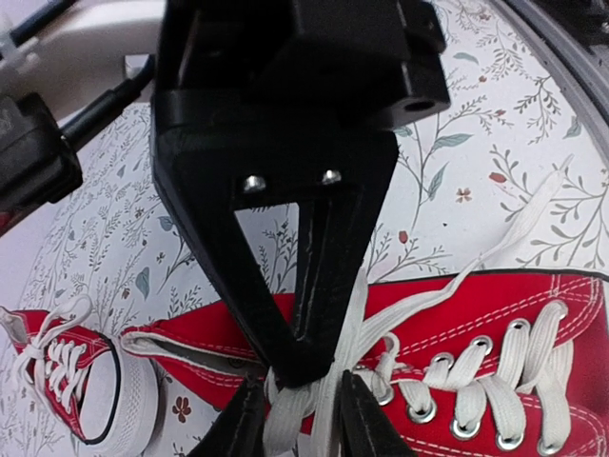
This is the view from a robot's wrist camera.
[INFO] camera distance difference the spot at pixel <540, 177> vs the spot at pixel <284, 406>: 6.9cm
[INFO] range the spot at pixel <540, 177> to the spot at pixel <54, 121>: 22.3cm
[INFO] the spot at pixel <321, 437>–the spot at pixel <272, 385> distance: 2.2cm
[INFO] the spot at pixel <120, 360> distance from viewpoint: 16.8cm
[INFO] closest to lens, the spot at pixel <321, 437> or the spot at pixel <54, 121>: the spot at pixel <54, 121>
[INFO] the spot at pixel <360, 428>-the spot at pixel <272, 385> closer to camera: the spot at pixel <360, 428>
